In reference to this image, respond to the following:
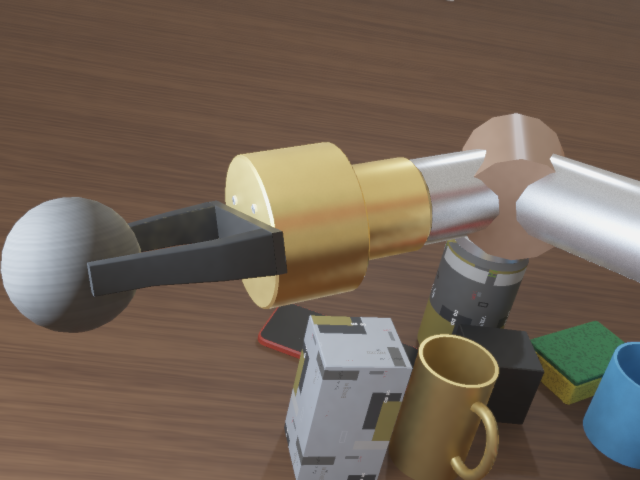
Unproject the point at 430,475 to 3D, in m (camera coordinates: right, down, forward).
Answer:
(0.095, 0.203, 0.750)

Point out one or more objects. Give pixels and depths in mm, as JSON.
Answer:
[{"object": "mug", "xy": [446, 411], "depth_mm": 713}, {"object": "ball", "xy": [61, 261], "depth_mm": 396}]

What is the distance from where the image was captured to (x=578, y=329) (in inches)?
37.45

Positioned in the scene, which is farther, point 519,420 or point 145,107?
point 145,107

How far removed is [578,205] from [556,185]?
20 mm

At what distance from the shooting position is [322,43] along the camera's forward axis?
171.9 cm

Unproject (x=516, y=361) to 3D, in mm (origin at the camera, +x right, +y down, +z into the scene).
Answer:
(184, 114, 816)

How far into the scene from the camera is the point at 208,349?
0.852m

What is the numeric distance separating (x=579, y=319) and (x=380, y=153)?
1.409ft

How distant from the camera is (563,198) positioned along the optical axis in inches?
18.26

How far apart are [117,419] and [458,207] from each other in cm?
40.6

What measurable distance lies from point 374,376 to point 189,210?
25.3cm

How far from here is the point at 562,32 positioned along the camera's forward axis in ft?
7.045

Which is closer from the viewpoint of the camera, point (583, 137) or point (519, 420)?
point (519, 420)

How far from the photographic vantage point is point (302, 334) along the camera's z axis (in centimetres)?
88.8

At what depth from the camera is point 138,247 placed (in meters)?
0.430

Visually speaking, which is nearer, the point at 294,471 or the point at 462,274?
the point at 294,471

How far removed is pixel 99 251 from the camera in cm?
40.3
